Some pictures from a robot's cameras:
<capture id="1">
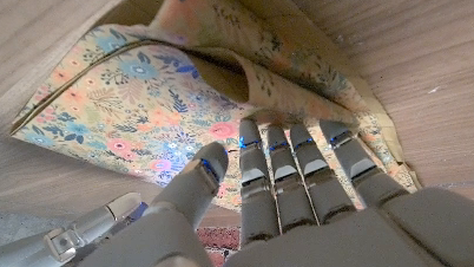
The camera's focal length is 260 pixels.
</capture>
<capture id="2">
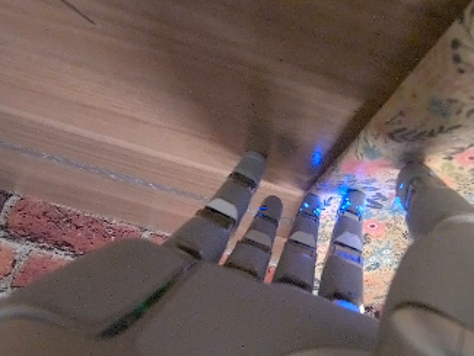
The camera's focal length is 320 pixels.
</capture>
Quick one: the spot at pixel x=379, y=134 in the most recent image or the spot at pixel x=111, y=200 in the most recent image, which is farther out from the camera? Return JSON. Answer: {"answer": "spot at pixel x=111, y=200 in the most recent image"}
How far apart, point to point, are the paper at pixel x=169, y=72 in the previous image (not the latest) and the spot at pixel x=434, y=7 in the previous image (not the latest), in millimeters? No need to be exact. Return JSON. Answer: {"answer_mm": 102}
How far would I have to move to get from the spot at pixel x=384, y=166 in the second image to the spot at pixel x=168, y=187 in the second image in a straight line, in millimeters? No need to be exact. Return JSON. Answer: {"answer_mm": 152}
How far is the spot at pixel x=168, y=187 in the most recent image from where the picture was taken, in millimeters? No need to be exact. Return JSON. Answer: {"answer_mm": 229}
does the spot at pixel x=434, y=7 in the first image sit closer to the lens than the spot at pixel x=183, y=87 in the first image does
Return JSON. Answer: {"answer": true}
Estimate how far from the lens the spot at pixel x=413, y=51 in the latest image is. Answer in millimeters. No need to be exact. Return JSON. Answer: {"answer_mm": 75}
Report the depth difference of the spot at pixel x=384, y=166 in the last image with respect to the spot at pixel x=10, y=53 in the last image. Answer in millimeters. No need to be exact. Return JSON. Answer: {"answer_mm": -35}
